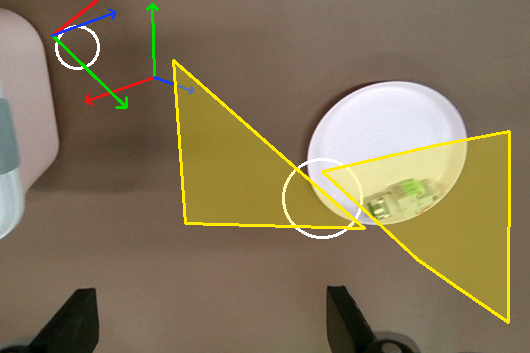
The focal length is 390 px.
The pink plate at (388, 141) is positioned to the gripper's right.
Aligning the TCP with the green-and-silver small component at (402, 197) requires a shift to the right.
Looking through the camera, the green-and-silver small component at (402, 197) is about 18.2 inches away.
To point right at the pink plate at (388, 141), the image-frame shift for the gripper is up.
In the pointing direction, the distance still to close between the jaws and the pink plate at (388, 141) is 12.2 inches.
